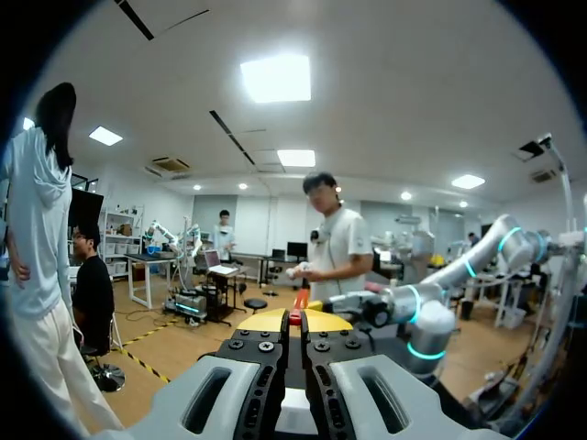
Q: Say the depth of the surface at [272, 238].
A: Roughly 17.2 ft
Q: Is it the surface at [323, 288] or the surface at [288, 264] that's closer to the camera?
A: The surface at [323, 288]
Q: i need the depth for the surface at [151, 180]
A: Roughly 13.0 ft
